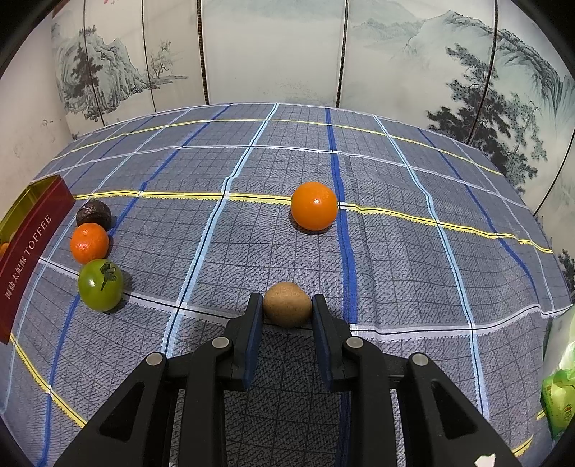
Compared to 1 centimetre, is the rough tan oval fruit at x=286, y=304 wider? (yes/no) yes
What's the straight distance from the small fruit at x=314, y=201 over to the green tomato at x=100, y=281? 15.2 centimetres
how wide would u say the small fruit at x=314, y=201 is 3.3 centimetres
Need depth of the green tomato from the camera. 10.1 centimetres
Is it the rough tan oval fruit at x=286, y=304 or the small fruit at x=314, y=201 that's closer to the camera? the rough tan oval fruit
